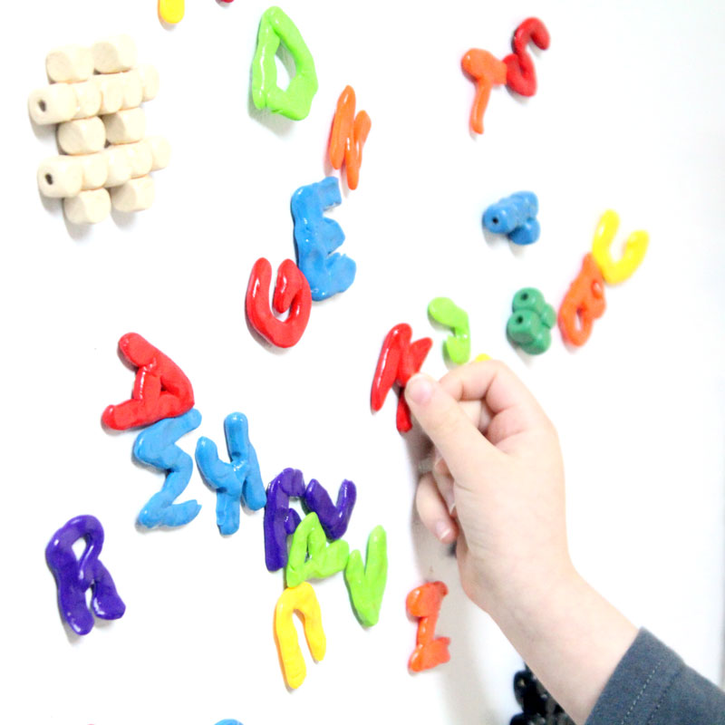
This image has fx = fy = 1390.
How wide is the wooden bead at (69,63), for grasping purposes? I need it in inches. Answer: 0.6
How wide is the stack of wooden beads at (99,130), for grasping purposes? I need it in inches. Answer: 1.8
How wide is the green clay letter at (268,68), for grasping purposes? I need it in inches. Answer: 1.0
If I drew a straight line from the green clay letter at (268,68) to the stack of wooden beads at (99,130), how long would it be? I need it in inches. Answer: 3.5
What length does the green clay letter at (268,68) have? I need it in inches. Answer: 1.8
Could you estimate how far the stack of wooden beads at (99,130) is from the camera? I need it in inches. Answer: 19.1
